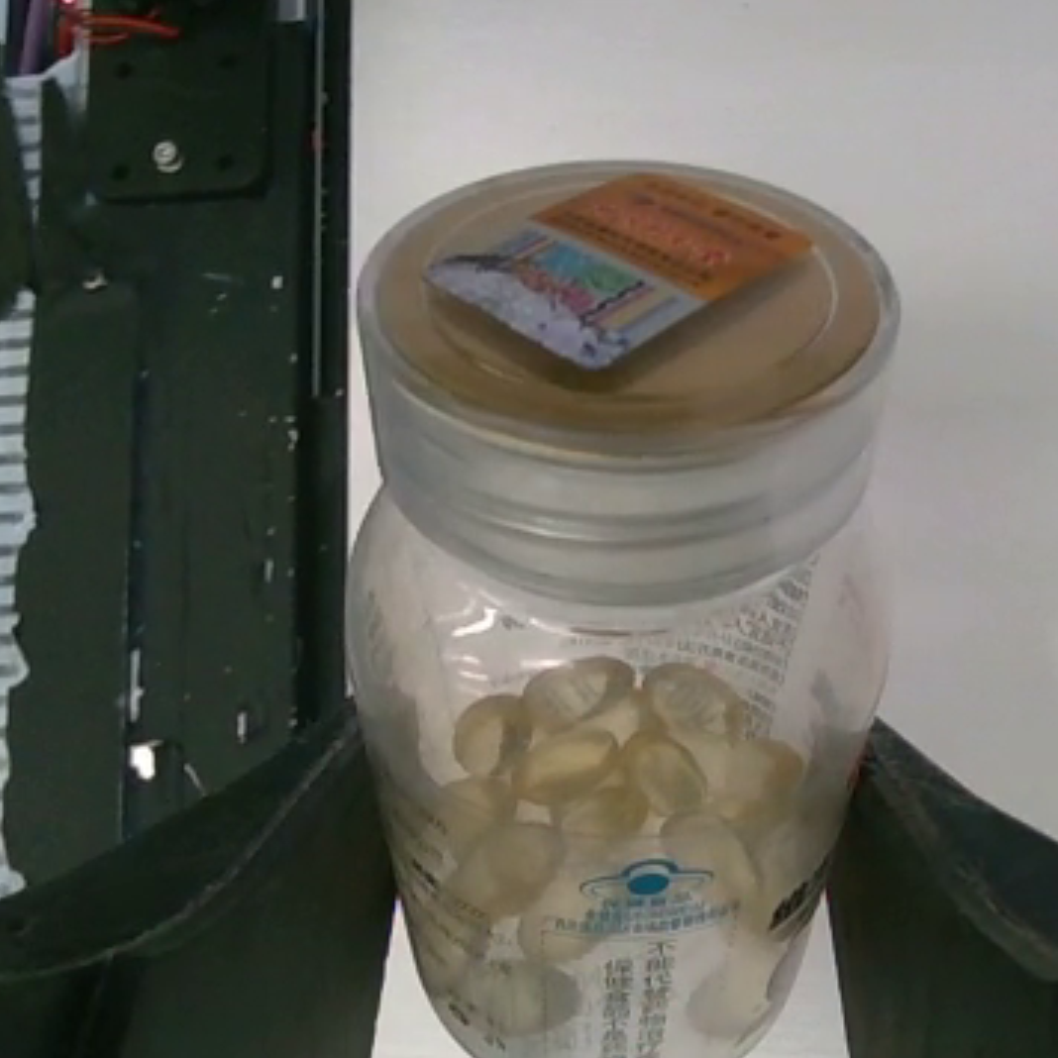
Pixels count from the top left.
Quick check: width of the lid at 679,468? [cm] -> About 3.6 cm across.
